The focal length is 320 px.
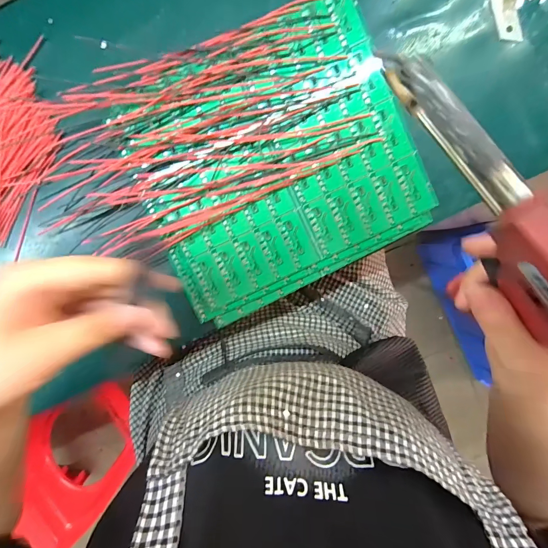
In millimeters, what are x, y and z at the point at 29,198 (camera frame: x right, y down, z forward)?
(-220, -68, 274)

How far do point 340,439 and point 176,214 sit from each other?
0.687 ft

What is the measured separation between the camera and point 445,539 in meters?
0.178

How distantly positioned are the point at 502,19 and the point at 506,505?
36.9 cm

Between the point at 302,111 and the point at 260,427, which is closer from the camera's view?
the point at 260,427

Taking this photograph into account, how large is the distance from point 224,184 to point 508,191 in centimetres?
19.0

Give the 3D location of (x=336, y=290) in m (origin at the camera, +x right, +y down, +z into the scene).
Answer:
(0.078, 0.020, 0.411)

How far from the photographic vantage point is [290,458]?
0.214m

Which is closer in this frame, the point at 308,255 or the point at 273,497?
the point at 273,497

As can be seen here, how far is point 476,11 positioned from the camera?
0.273m

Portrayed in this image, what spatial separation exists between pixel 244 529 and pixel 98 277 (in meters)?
0.163

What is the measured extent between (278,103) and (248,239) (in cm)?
11.3

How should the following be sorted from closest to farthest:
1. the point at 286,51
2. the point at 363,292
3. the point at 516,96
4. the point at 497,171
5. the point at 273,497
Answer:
the point at 497,171, the point at 273,497, the point at 286,51, the point at 516,96, the point at 363,292

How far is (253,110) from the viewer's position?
259 mm

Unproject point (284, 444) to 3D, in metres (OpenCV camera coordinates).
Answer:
(0.007, 0.116, 0.217)

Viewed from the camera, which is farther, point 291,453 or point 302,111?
point 302,111

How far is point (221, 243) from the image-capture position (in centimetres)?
26.8

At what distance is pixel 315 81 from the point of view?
0.257 meters

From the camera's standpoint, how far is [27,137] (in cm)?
26.1

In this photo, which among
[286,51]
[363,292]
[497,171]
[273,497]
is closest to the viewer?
[497,171]

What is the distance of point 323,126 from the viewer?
10.30 inches

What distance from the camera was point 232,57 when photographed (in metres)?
0.250

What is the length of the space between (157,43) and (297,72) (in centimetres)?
12.5
